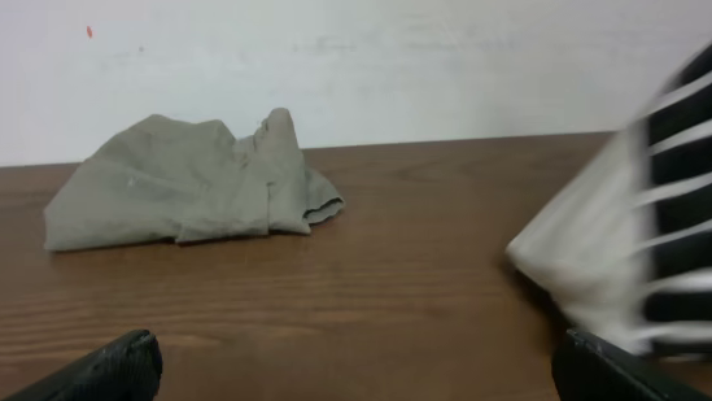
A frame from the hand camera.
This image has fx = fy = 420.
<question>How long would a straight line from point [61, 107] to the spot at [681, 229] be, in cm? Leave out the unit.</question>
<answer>65.5</answer>
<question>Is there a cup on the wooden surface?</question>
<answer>No, there's no cup.</answer>
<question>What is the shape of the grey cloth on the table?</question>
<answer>An irregular, crumpled heap</answer>
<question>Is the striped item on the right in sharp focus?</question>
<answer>No, the striped item looks blurry.</answer>
